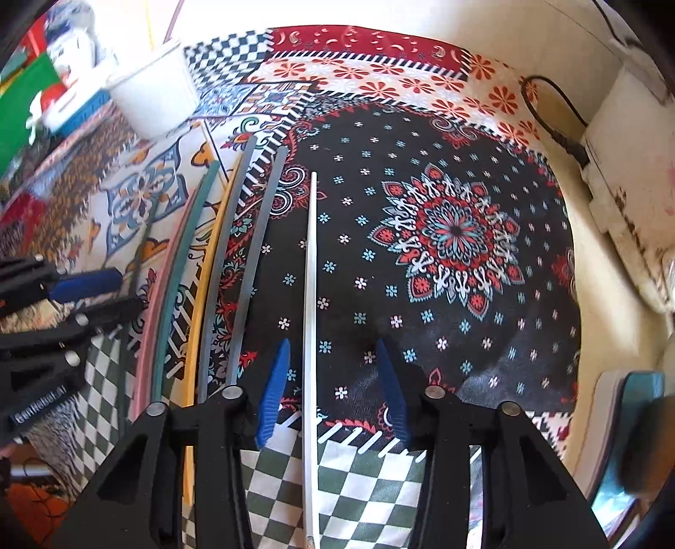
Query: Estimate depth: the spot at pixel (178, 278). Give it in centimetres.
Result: ~14.0 cm.
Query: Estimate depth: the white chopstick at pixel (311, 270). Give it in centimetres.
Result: ~13.9 cm.
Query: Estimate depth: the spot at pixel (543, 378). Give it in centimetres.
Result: ~11.1 cm.
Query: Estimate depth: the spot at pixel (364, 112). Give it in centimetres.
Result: ~19.3 cm.
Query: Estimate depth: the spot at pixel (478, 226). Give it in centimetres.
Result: ~14.8 cm.
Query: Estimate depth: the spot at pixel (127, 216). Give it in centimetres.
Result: ~16.5 cm.
